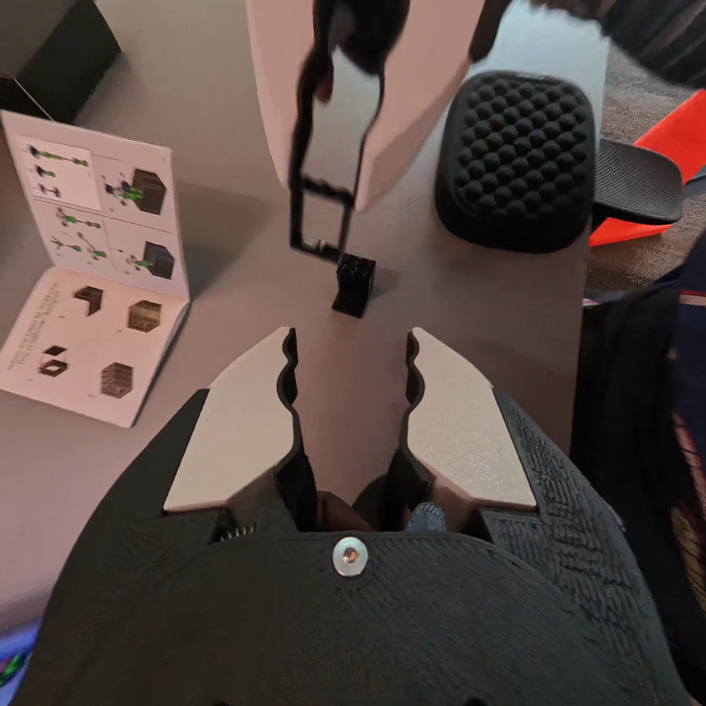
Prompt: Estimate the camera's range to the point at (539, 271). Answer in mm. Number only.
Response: 239

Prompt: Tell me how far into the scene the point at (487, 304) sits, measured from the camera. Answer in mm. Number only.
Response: 232

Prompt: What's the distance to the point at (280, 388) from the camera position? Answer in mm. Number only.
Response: 91

